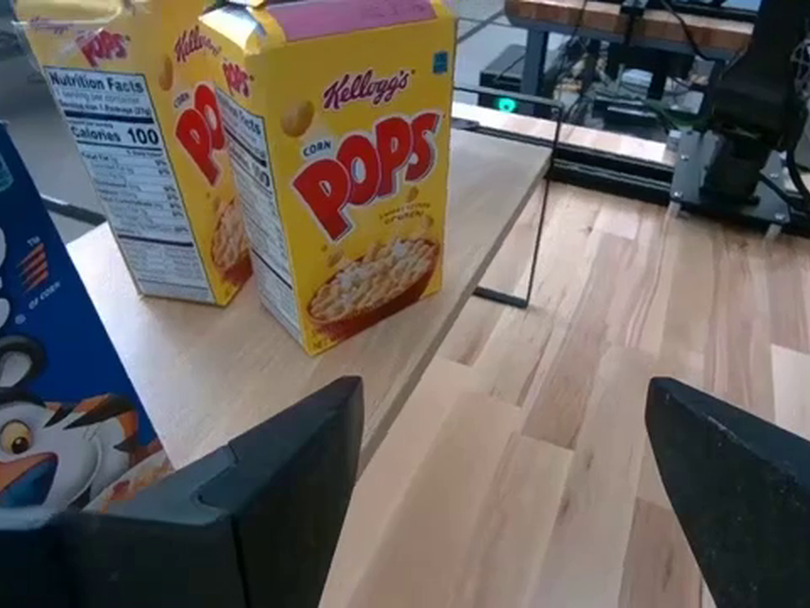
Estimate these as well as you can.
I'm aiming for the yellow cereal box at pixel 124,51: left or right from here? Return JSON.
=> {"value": "left"}
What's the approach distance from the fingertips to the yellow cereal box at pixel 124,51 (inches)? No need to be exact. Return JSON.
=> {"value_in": 4}
